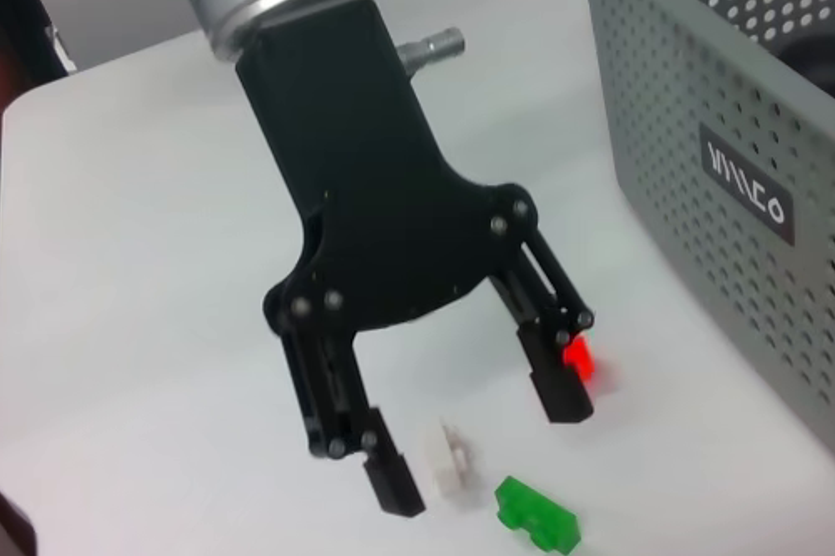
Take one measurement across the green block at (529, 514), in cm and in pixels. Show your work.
Physical span ≈ 3.4 cm
Opposite edges: (496, 494), (577, 544)
Span in pixels = √((577 - 496)² + (544 - 494)²) = 95 px
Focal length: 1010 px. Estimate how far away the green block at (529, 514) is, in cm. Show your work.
Depth = focal length · physical span / span in pixels = 1010 · 3.4 / 95 = 36.1 cm
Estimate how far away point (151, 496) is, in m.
0.450
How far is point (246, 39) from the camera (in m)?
0.295
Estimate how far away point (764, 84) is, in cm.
29.9
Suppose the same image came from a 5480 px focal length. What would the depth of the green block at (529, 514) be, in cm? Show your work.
Depth = focal length · physical span / span in pixels = 5480 · 3.4 / 95 = 196.1 cm
